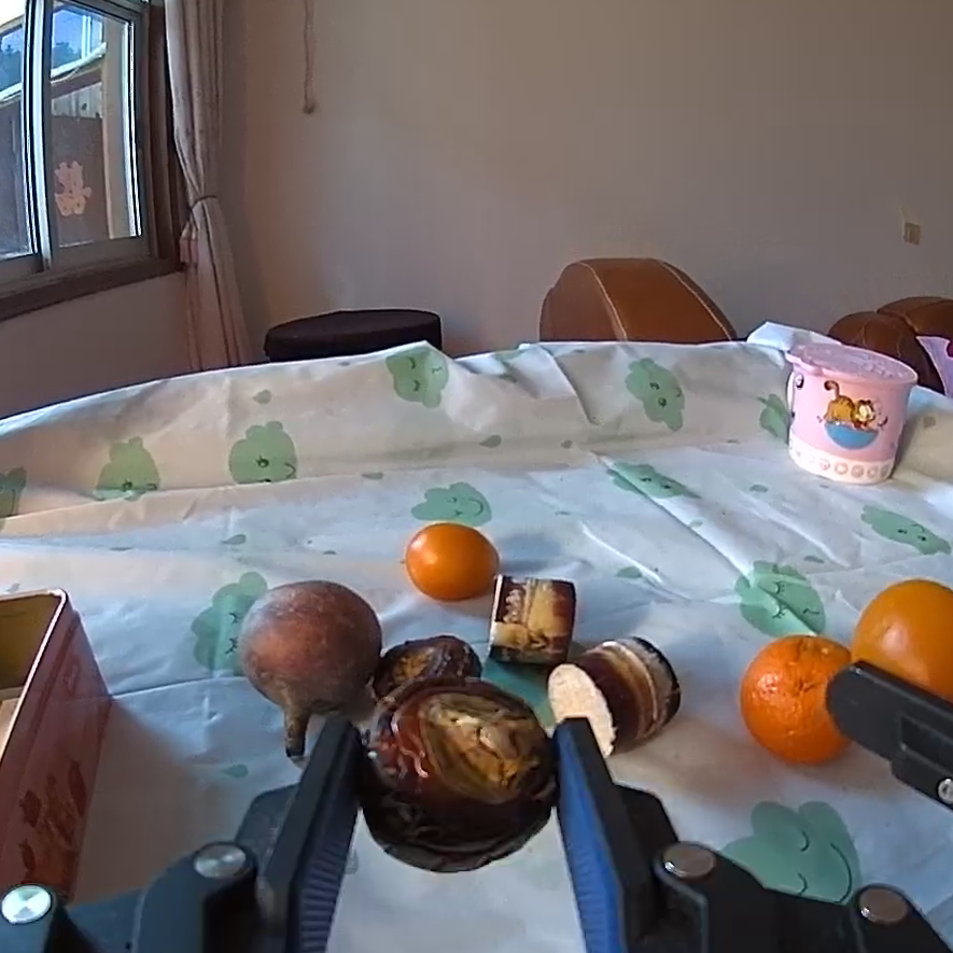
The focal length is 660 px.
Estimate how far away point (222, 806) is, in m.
0.185
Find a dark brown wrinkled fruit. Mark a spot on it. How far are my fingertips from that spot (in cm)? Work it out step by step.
Where the fingertips would meet: at (454, 741), depth ≈ 13.1 cm
Dark brown wrinkled fruit: at (459, 783), depth ≈ 10.3 cm
Forward = object depth − fingertip depth = 10.3 − 13.1 = -2.8 cm
Right of the fingertips ≈ 0.1 cm
Down from the fingertips ≈ 0.0 cm
Total distance = √(forward² + right² + down²) = √((-2.8)² + 0.1² + 0.0²) = 2.8 cm
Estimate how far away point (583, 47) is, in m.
1.850
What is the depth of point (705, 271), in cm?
224.9
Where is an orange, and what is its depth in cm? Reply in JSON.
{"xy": [782, 696], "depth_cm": 18.5}
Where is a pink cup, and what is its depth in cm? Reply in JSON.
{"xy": [848, 394], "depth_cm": 37.7}
